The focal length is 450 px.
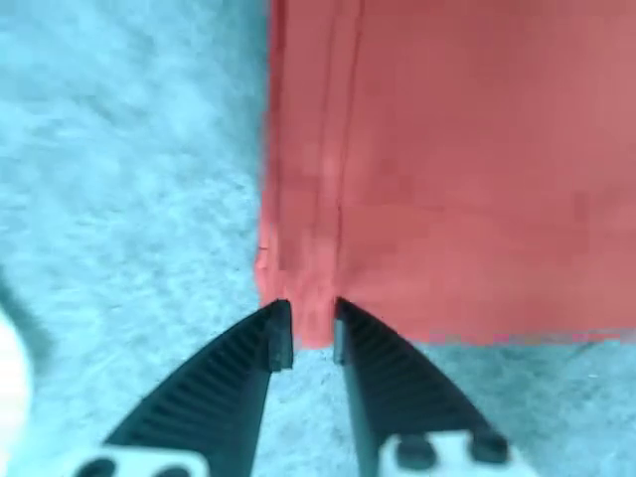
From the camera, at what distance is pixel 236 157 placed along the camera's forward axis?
138 millimetres

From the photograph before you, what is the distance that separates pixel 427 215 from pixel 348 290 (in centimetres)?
3.8

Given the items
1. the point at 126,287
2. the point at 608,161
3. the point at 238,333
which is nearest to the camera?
the point at 238,333

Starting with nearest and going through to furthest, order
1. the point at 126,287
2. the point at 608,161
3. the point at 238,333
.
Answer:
1. the point at 238,333
2. the point at 608,161
3. the point at 126,287

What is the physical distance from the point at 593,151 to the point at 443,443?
107 mm

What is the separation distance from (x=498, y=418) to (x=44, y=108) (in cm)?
21.6

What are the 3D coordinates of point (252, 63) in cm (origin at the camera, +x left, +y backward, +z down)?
(1.8, -12.4, -4.9)

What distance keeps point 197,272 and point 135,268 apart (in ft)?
0.068

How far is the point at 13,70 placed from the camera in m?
0.121

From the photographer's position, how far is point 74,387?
184mm

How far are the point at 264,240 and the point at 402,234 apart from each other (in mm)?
46

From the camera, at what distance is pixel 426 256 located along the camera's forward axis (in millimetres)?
153

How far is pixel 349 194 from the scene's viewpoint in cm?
14.2

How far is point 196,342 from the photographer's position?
0.575 ft

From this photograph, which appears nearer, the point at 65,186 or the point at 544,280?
the point at 65,186

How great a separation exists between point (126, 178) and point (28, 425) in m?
0.132

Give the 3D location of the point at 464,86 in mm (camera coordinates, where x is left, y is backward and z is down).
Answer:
(-43, -131, -44)

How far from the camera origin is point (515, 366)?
0.191 metres

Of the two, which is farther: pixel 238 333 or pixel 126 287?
pixel 126 287

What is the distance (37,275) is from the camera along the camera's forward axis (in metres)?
0.156

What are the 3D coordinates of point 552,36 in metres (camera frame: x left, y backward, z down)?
(-0.066, -0.126, -0.057)

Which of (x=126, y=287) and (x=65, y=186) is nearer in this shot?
(x=65, y=186)

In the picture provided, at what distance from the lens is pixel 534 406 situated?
0.204 m
